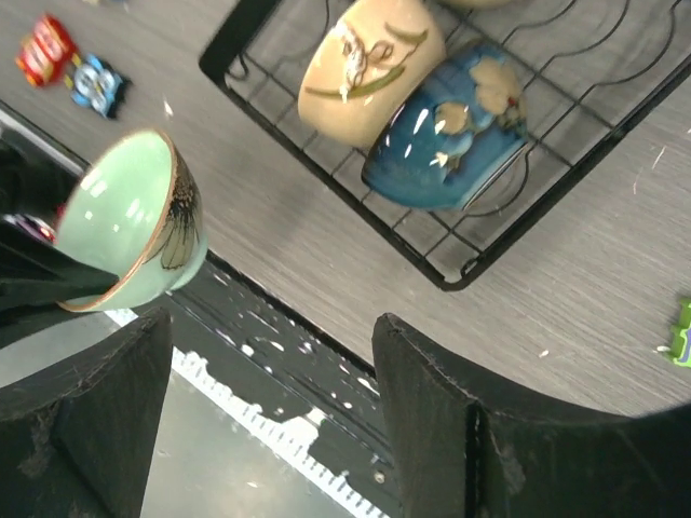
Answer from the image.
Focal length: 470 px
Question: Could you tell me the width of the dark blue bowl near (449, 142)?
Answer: roughly 7.5 cm

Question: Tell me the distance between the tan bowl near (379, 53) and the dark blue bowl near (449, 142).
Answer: Around 7.3 cm.

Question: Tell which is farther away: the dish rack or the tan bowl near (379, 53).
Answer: The dish rack lies farther out.

